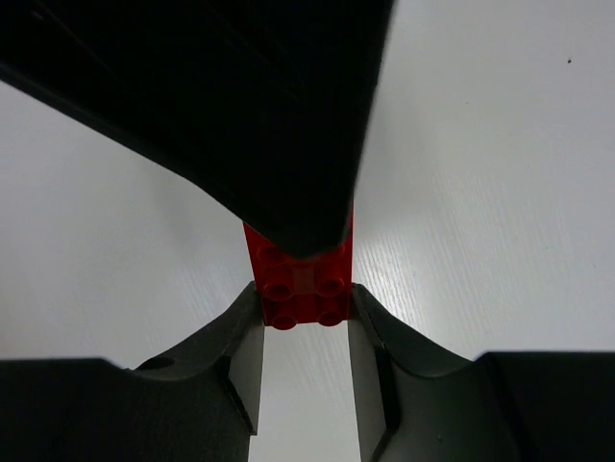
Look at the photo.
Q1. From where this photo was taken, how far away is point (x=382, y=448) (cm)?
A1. 8.0

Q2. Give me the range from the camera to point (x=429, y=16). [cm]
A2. 25.8

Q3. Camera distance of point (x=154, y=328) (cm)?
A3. 31.5

